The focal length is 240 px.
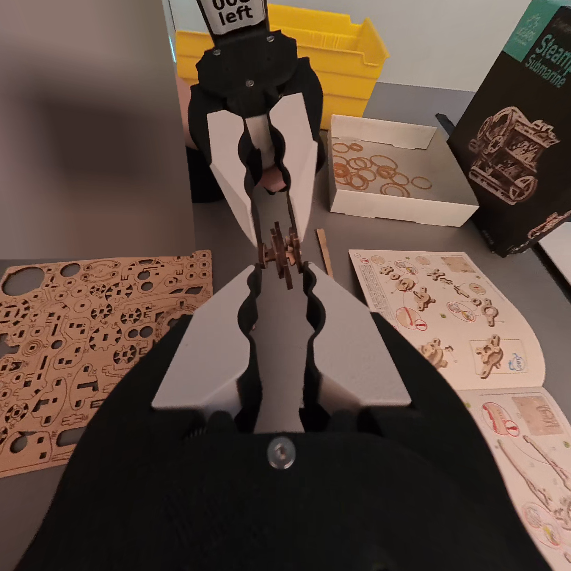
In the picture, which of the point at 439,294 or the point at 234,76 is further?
the point at 439,294

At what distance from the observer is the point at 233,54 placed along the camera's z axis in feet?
0.57

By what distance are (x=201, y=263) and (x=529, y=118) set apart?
0.36 m

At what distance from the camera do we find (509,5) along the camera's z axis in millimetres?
1908

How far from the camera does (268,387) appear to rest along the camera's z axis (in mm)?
186

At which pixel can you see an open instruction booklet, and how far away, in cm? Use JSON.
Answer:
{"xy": [448, 309], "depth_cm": 21.9}

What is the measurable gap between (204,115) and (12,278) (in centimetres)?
22.6

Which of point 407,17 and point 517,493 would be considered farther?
point 407,17

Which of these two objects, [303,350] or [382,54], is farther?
[382,54]

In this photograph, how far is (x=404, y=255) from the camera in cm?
27.0

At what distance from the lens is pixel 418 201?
0.903 ft

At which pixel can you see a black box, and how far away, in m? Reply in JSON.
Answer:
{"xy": [519, 139], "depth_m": 0.253}

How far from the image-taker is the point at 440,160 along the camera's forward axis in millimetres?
359

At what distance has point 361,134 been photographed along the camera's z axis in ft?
1.27

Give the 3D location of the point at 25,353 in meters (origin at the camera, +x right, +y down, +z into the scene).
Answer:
(-0.198, 0.052, 0.182)

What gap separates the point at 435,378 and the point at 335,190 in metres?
0.25

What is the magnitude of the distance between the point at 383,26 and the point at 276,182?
9.231ft

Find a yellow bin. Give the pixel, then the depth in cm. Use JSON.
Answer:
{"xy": [333, 62], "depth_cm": 32.4}

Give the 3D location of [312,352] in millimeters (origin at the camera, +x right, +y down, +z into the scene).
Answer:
(9, 22, 77)

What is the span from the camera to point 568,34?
21.2cm

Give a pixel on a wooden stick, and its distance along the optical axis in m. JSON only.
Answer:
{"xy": [324, 250], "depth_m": 0.262}

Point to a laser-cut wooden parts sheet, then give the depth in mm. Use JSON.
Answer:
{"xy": [77, 324], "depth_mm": 197}
